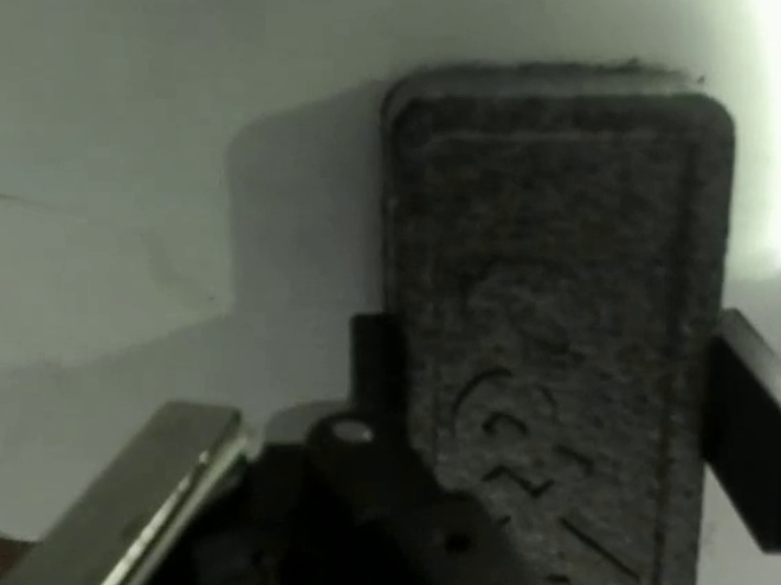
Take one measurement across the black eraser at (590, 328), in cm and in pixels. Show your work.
True span ≈ 4.3 cm
Edges: (400, 328), (713, 328)
Span in the image = 713 - 400 = 313 px
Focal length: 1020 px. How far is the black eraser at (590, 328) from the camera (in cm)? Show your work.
Depth = focal length * true span / span in the image = 1020 * 4.3 / 313 = 14.0 cm
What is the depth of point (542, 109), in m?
0.137
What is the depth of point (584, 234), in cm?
13.9
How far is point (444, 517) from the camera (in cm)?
9.9
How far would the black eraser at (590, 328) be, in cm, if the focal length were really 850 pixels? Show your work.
Depth = focal length * true span / span in the image = 850 * 4.3 / 313 = 11.7 cm
